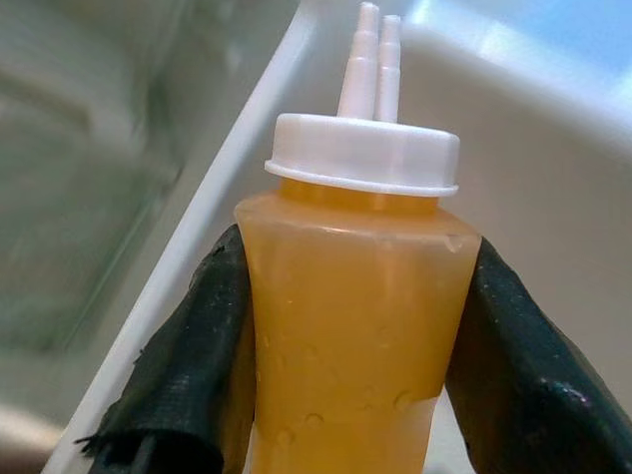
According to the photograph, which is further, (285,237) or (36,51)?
(36,51)

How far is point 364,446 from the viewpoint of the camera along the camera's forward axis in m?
0.074

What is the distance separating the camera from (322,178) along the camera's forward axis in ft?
0.216

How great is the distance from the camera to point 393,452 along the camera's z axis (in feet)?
0.250

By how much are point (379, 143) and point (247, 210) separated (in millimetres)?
25

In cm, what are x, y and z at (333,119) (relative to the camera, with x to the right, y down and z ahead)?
(0.3, -2.0, 6.7)

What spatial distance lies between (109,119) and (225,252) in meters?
0.237

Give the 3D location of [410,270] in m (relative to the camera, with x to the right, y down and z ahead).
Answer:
(0.015, 0.005, 0.064)

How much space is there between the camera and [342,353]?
0.220 feet

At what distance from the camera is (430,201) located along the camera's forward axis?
0.071 meters

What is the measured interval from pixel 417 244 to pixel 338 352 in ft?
0.073

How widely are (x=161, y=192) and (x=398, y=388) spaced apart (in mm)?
255

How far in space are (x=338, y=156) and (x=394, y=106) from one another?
1.8 centimetres

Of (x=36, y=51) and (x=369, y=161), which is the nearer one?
(x=369, y=161)

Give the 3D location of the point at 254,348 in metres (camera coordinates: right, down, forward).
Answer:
(-0.011, 0.020, 0.071)

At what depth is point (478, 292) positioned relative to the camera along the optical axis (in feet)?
0.220

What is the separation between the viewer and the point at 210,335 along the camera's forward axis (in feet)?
0.190

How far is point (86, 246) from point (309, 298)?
30.2cm

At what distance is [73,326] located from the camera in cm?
34.6

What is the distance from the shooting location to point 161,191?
28.5cm

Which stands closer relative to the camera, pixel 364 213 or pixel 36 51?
pixel 364 213
